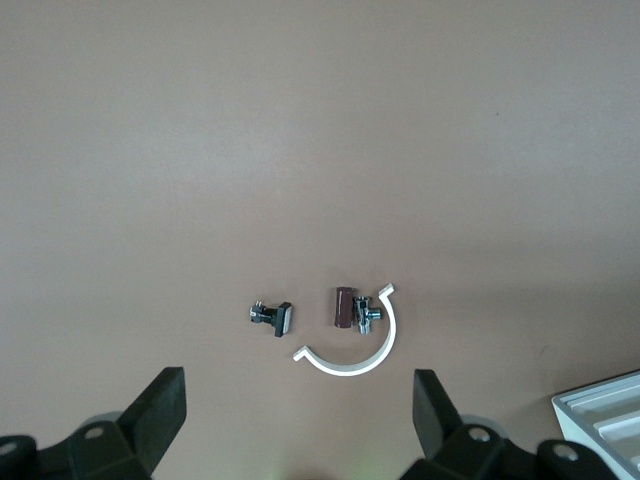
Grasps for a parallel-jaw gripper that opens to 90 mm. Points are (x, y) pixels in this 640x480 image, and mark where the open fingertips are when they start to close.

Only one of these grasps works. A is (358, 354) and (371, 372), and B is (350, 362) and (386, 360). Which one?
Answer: A

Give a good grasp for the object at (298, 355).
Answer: [[354, 351], [382, 371]]

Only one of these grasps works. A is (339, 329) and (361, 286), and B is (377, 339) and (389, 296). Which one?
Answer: A

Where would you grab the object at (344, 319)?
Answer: [[349, 330], [363, 288]]

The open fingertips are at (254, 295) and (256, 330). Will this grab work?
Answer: Yes

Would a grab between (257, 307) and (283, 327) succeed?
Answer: No

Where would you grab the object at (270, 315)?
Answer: [[267, 302], [286, 336]]

